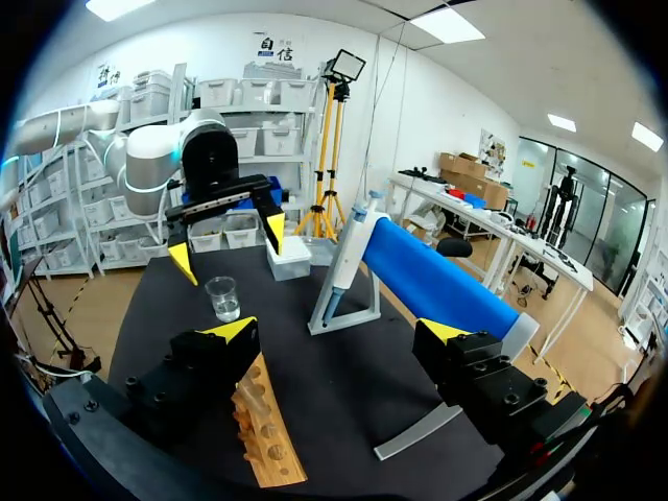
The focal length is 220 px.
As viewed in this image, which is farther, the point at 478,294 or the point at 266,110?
the point at 266,110

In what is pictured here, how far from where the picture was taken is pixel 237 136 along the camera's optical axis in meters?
1.354

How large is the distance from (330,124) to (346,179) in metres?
0.684

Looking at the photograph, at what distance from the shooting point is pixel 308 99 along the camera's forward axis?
58.88 inches

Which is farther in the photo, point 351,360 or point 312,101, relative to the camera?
point 312,101

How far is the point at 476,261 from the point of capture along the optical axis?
7.957 ft

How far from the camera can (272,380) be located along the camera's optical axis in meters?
0.317

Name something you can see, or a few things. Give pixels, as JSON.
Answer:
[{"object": "rack", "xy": [266, 428]}, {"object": "beaker", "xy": [221, 299]}]

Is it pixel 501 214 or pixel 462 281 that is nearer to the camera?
pixel 462 281

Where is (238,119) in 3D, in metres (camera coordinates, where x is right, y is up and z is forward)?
(-0.940, 1.166, 1.675)

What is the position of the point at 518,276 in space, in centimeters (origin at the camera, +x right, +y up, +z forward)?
(236.7, -42.6, 216.6)

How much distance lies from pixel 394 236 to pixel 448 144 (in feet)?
11.412

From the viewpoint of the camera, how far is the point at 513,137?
11.484 ft

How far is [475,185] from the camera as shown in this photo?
8.376ft

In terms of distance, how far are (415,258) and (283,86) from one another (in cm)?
178.5

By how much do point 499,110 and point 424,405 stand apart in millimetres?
5169

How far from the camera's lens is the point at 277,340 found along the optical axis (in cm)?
39.7

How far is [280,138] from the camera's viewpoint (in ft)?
4.976
